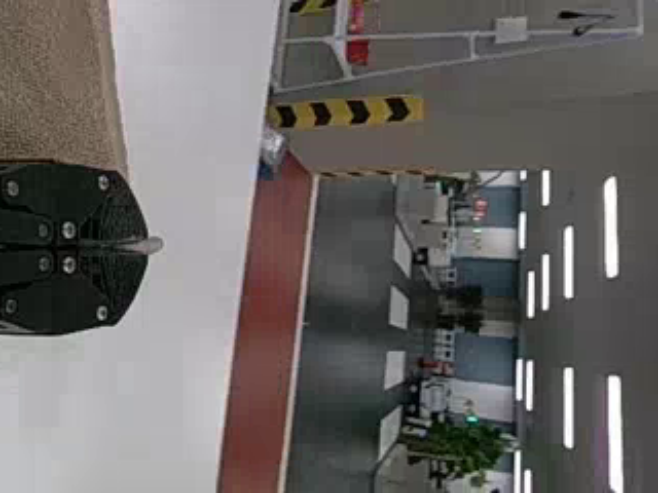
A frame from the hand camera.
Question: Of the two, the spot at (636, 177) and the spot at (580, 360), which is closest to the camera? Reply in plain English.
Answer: In this photo, of the spot at (636, 177) and the spot at (580, 360), the one closer to the camera is the spot at (636, 177).

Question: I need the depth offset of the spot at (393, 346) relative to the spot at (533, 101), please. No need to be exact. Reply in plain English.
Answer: Behind the spot at (533, 101), at a greater camera distance, sits the spot at (393, 346), by 5.1 metres.

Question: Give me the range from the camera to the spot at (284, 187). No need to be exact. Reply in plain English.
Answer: Judging by eye, the spot at (284, 187) is 2.7 metres from the camera.

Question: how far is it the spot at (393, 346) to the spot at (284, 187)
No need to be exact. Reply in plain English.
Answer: Taking depth into account, the spot at (393, 346) and the spot at (284, 187) are 4.9 metres apart.

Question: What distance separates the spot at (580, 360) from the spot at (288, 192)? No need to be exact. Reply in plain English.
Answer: Going straight from the spot at (580, 360) to the spot at (288, 192) covers 6.2 metres.

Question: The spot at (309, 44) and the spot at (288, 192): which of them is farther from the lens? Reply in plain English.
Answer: Of the spot at (309, 44) and the spot at (288, 192), the more remote from the camera is the spot at (288, 192).

